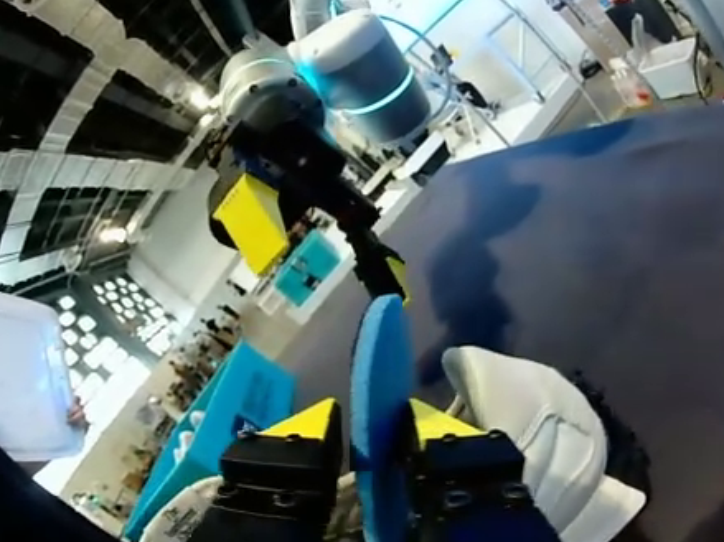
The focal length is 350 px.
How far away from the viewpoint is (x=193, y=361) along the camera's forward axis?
723.2cm

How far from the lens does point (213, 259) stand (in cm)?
742.0

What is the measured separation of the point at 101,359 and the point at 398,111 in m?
8.767

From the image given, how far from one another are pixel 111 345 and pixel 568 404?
9039 millimetres

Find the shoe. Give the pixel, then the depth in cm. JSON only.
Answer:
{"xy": [550, 435], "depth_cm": 10.0}

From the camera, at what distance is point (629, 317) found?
182 mm

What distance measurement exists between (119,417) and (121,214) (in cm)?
465.5

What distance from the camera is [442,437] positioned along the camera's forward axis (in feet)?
0.276

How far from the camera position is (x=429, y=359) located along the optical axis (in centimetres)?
36.2

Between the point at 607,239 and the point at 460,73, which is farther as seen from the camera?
the point at 460,73

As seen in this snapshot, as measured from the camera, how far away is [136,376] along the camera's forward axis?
262.37 inches

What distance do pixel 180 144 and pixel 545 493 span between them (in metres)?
8.661

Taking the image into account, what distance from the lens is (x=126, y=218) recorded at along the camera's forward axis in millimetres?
6999

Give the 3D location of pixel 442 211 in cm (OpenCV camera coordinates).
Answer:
(16.1, -11.9, 67.7)

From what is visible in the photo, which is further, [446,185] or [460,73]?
[460,73]

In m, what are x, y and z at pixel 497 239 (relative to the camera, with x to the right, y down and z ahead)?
(0.170, -0.039, 0.417)

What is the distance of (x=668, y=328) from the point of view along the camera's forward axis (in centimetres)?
14.8

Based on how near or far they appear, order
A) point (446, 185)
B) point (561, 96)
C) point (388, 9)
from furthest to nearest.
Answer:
point (561, 96) > point (388, 9) > point (446, 185)
